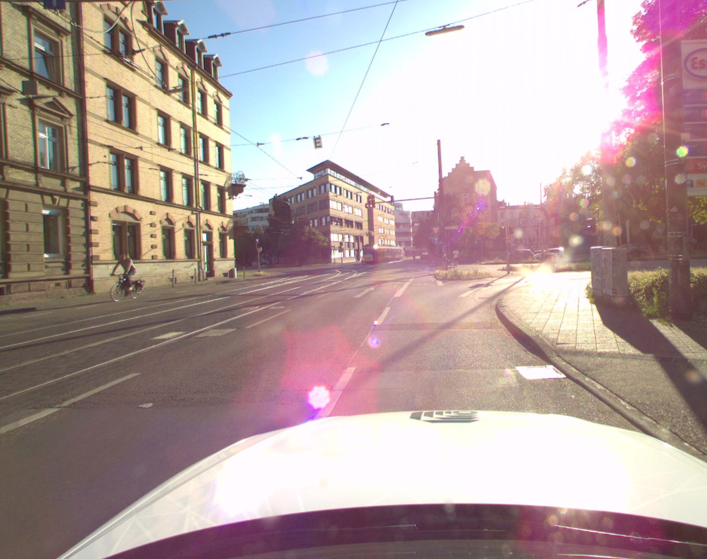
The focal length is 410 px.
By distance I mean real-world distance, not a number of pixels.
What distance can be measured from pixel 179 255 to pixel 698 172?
28.3 meters

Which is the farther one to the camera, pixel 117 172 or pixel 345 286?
pixel 117 172

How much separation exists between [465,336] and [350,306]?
18.7 ft

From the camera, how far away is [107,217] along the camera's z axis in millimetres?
23129

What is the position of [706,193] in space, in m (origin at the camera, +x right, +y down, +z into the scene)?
(10.16, -2.42, 9.95)

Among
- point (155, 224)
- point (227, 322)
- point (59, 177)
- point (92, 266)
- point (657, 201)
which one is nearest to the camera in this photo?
point (227, 322)

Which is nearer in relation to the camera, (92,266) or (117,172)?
(92,266)

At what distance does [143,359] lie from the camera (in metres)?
7.31

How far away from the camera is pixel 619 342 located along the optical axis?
551 cm

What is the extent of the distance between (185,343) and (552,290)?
1091 cm

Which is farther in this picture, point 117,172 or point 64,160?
point 117,172

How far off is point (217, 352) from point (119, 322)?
624 cm

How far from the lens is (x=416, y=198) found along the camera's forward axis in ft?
109

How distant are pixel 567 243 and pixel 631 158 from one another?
37.5 metres

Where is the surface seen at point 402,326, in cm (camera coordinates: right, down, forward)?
(111, 99, 883)

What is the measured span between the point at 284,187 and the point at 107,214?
17.6m

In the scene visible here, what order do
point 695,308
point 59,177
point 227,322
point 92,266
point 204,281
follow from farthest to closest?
point 204,281, point 92,266, point 59,177, point 227,322, point 695,308

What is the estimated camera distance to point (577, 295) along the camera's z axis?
11057 mm

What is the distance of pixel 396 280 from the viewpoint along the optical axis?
24.1 metres

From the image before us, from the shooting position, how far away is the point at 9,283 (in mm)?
18441

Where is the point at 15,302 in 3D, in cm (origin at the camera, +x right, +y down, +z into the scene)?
(-1233, 75, 1861)

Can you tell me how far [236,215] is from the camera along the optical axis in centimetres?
3712

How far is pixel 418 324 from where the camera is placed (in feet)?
29.3
